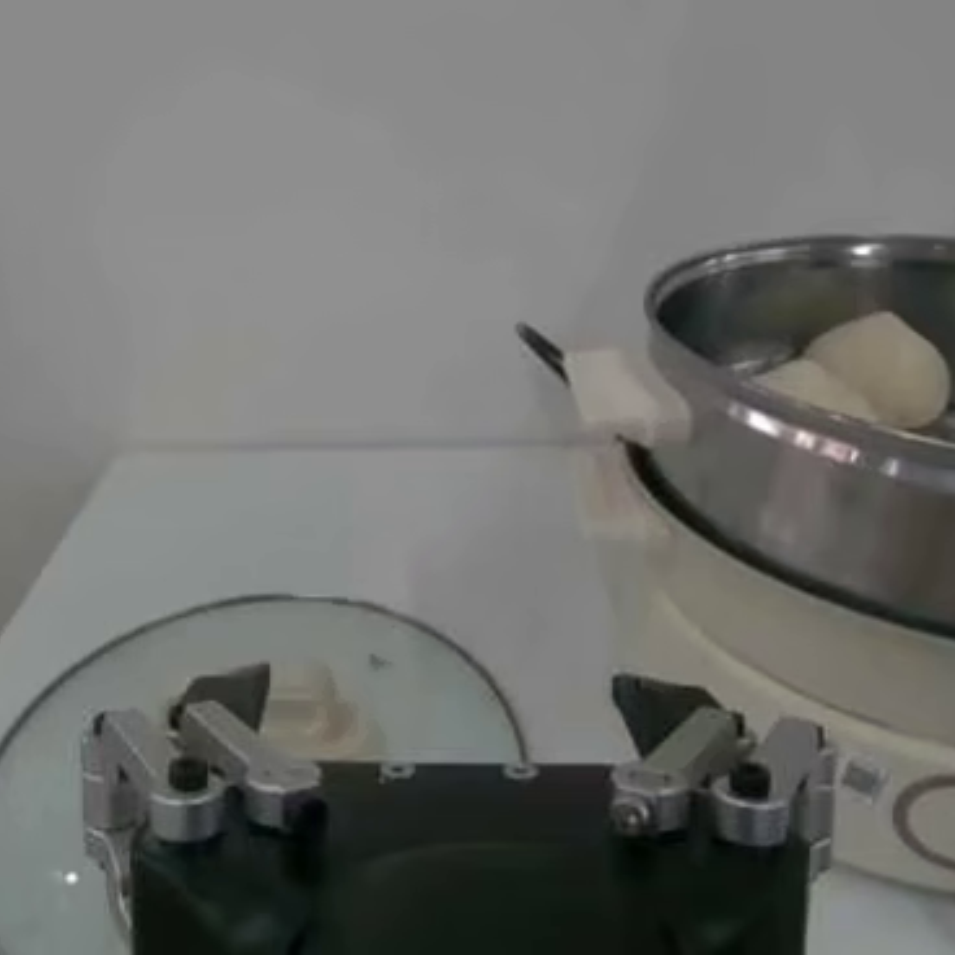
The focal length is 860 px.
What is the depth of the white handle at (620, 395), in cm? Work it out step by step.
Actual span ≈ 5.8 cm
Edges: (569, 385), (689, 409)
Span in pixels = sqrt((689 - 569)^2 + (409 - 385)^2) = 122 px
Depth = focal length * actual span / span in pixels = 860 * 5.8 / 122 = 40.9 cm
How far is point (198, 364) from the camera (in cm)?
71.8
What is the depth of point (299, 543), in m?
0.633
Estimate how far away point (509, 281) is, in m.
0.684
